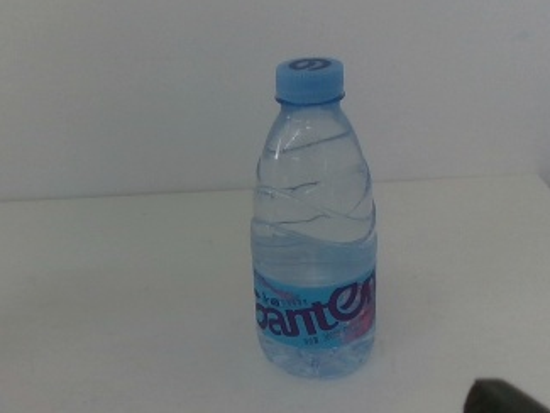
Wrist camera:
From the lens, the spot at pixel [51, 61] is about 23.0 inches away.
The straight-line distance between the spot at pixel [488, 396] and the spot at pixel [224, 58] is 19.9 inches.
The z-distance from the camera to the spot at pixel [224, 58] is 23.3 inches.
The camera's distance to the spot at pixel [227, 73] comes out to 23.5 inches.
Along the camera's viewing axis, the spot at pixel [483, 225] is 22.3 inches out.
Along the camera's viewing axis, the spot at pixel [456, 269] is 20.0 inches out.
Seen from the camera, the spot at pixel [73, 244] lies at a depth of 21.9 inches.
